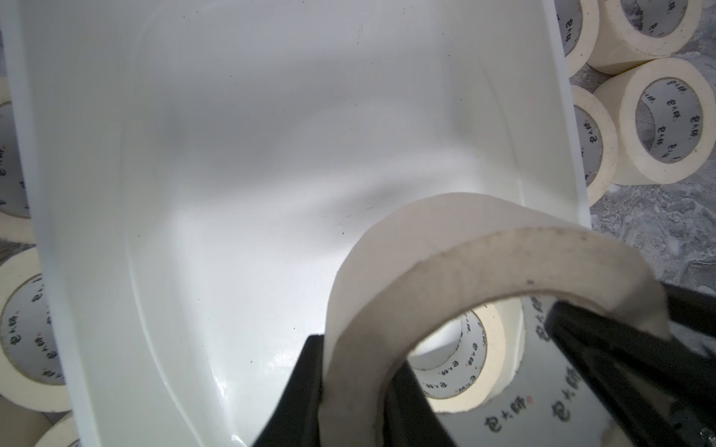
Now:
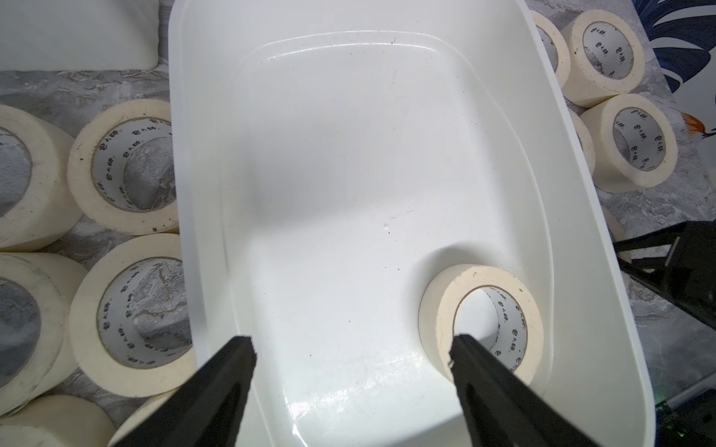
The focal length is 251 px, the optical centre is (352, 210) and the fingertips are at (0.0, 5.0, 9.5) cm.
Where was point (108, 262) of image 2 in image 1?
[3, 275]
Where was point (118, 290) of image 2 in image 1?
[26, 301]
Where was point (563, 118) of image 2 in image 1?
[562, 95]
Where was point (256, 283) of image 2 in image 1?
[186, 286]
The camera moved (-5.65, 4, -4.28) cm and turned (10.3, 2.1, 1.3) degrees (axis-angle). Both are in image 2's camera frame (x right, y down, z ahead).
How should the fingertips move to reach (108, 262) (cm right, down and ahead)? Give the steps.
Match in image 1: (3, 275)
Lens distortion: small
With the camera's turn undone = (3, 275) rotated by (-10.3, -2.1, -1.3) degrees = (-51, 341)
Disparity in x = -51 - 108 = -159 px
Pixels from centre = -51 - 352 = -403 px
Depth = (focal length * move right - pixels from centre * move ahead) / disparity = (251 * (-5.65) - (-403) * (-4.28)) / (-159) = (-1418.15 - 1724.84) / (-159) = -3142.99 / (-159) = 19.8 cm
Right of the camera: about -19.3 cm
Down from the camera: about 3.9 cm
Offset = (right, down, depth) - fingertips = (-19.3, 3.9, 19.8) - (0.0, 5.0, 9.5) = (-19.3, -1.1, 10.3) cm
Between the fingers? no
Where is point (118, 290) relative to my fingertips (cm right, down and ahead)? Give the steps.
Match in image 1: (26, 301)
Lens distortion: small
With the camera's turn undone = (26, 301) rotated by (-10.3, -2.1, -1.3) degrees = (-30, 372)
Disparity in x = -30 - 118 = -148 px
Pixels from centre = -30 - 352 = -382 px
Depth = (focal length * move right - pixels from centre * move ahead) / disparity = (251 * (-5.65) - (-382) * (-4.28)) / (-148) = (-1418.15 - 1634.96) / (-148) = -3053.11 / (-148) = 20.6 cm
Right of the camera: about -19.3 cm
Down from the camera: about 6.2 cm
Offset = (right, down, depth) - fingertips = (-19.3, 6.2, 20.6) - (0.0, 5.0, 9.5) = (-19.3, 1.2, 11.1) cm
Between the fingers? no
